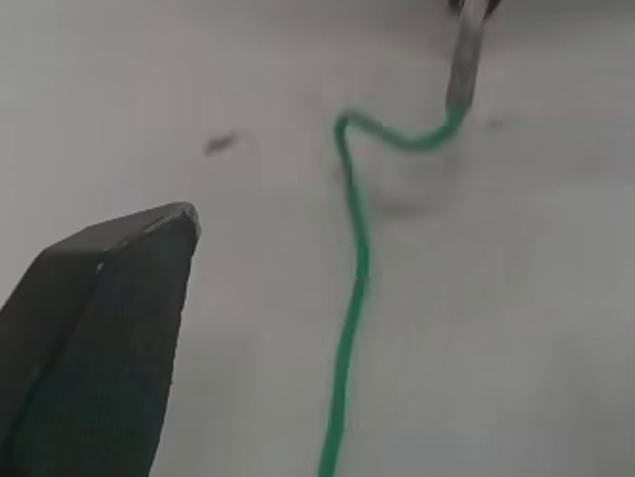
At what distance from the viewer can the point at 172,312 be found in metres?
0.097

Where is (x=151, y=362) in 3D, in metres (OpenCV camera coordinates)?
(-0.019, 0.014, 0.089)

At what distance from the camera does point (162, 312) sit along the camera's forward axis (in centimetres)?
9.3

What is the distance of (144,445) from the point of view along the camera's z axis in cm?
8.5

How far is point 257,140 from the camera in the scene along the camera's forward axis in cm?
17.4

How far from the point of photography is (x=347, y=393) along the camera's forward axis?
0.143 meters

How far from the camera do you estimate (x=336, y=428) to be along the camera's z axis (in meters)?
0.141

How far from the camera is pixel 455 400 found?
0.140 metres

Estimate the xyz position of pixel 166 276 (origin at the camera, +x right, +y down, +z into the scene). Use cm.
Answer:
(-1.8, 0.4, 9.5)

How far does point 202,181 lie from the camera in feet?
0.556

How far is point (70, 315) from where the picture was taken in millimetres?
70
